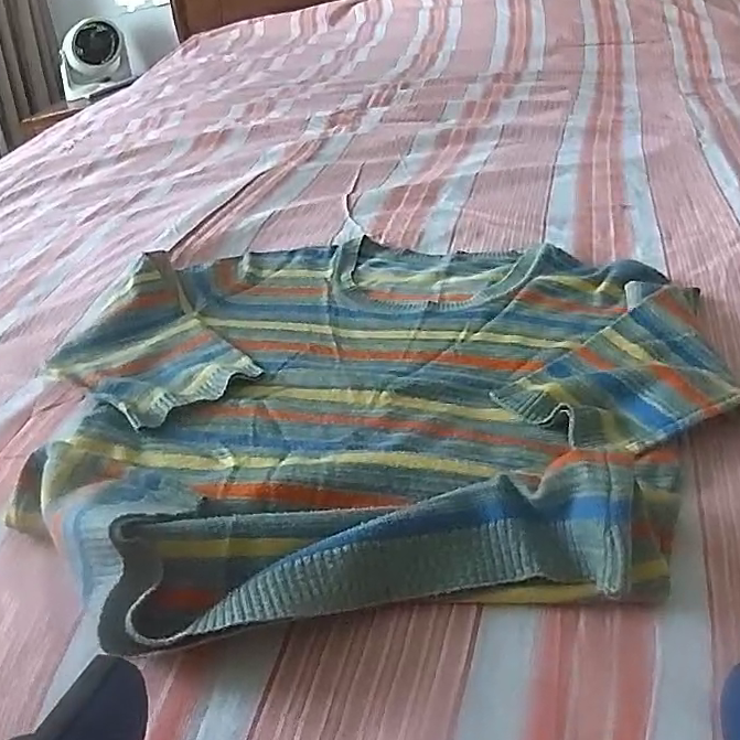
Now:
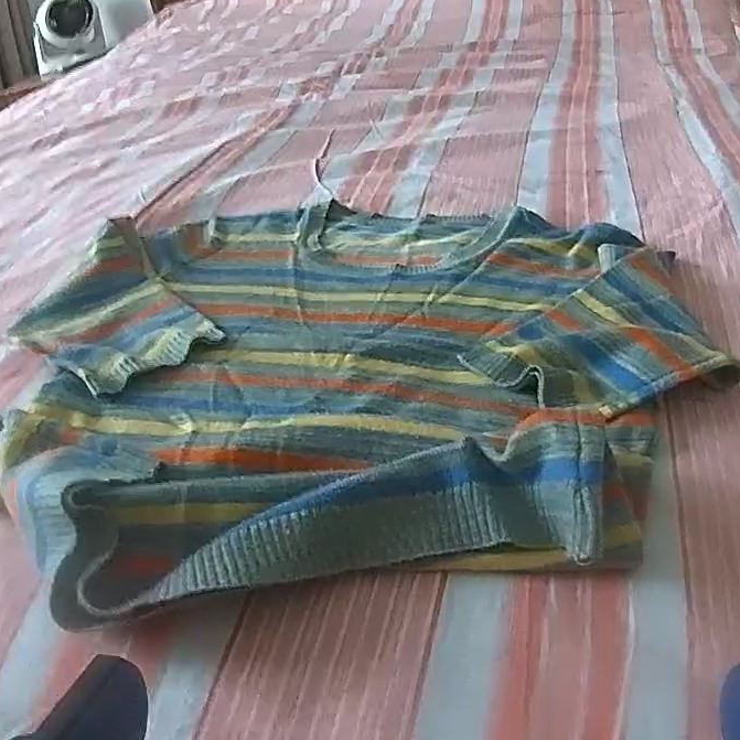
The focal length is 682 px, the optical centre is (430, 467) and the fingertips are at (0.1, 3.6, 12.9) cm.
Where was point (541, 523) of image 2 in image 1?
[572, 558]
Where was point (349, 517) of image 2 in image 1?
[387, 553]
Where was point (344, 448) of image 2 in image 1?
[382, 485]
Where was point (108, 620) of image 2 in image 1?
[155, 649]
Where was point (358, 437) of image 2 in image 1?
[396, 474]
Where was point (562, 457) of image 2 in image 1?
[593, 495]
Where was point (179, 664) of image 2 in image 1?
[223, 692]
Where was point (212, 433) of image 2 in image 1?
[253, 469]
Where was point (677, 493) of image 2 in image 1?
[702, 528]
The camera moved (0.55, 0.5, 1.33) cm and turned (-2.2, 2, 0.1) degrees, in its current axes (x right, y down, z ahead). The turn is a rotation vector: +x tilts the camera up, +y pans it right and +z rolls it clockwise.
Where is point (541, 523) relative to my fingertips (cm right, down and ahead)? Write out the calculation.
Same point in image 1: (572, 558)
Lens distortion: small
Without the rotation = (572, 558) rotated by (2.2, -2, -0.1) degrees = (547, 531)
Shift in y = 531 − 523 = 8 px, too small to triangulate
Depth by eye ≈ 29.4 cm
Right of the camera = (x − centre x) × depth / focal length = (541 − 430) × 29.4 / 682 = 4.8 cm
Down from the camera = (y − centre y) × depth / focal length = (523 − 467) × 29.4 / 682 = 2.4 cm
Offset = (right, down, depth) − fingertips = (4.8, 2.4, 29.4) − (0.1, 3.6, 12.9) = (4.7, -1.2, 16.5) cm
Is that point where the fingertips would close? no
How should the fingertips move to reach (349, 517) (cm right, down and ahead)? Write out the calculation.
Same point in image 1: (387, 553)
Lens distortion: too large to triangulate
Depth by eye ≈ 28.6 cm
Right of the camera = (x − centre x) × depth / focal length = (349 − 430) × 28.6 / 682 = -3.4 cm
Down from the camera = (y − centre y) × depth / focal length = (517 − 467) × 28.6 / 682 = 2.1 cm
Offset = (right, down, depth) − fingertips = (-3.4, 2.1, 28.6) − (0.1, 3.6, 12.9) = (-3.5, -1.5, 15.7) cm
Is that point where the fingertips would close? no
